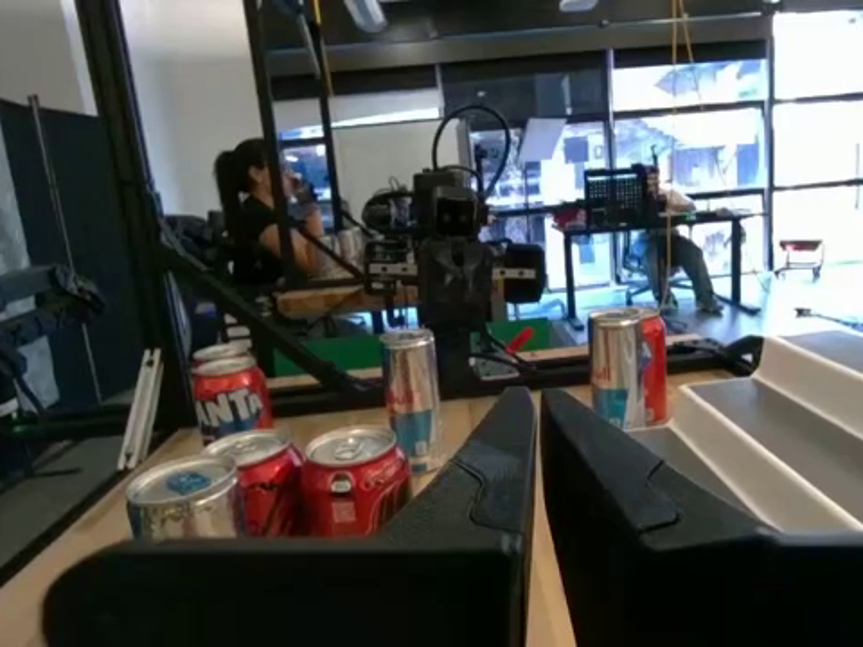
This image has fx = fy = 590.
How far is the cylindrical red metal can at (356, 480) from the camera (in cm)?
33.1
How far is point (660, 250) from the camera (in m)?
4.087
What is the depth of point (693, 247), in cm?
405.6
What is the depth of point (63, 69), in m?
2.908
